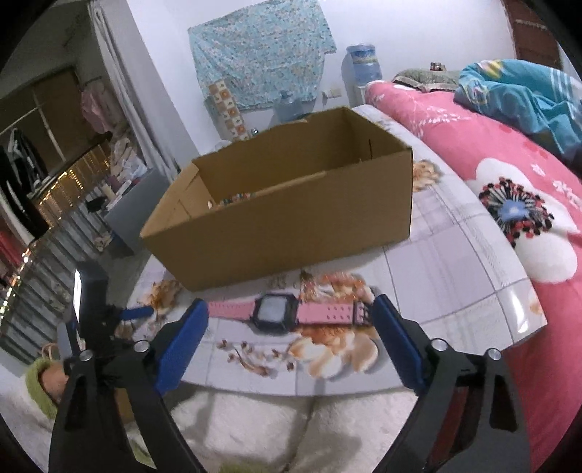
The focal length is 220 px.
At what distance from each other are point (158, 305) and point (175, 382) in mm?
285

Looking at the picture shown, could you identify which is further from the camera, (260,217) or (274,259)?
(274,259)

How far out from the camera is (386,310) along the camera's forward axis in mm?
90

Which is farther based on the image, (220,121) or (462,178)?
(220,121)

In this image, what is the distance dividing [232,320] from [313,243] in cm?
12.8

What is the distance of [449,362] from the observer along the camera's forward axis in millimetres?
52

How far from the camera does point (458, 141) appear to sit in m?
0.291

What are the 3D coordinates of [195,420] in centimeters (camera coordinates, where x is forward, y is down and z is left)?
(16.5, 19.0, 9.8)

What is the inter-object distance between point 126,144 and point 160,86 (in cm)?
64.9

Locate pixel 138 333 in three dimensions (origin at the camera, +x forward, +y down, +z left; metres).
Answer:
(0.266, 0.143, 0.232)

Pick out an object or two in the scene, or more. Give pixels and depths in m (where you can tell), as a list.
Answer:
- pink flowered cover (509, 203)
- pink watch (280, 311): 0.216 m

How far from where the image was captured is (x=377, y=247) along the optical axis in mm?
248

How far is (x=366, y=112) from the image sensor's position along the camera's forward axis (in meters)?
0.577

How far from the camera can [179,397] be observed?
0.186 m

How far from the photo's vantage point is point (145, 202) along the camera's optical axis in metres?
1.399

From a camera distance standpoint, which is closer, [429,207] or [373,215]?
[373,215]

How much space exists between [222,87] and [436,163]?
6.684 feet

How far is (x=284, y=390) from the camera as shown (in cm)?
17.0
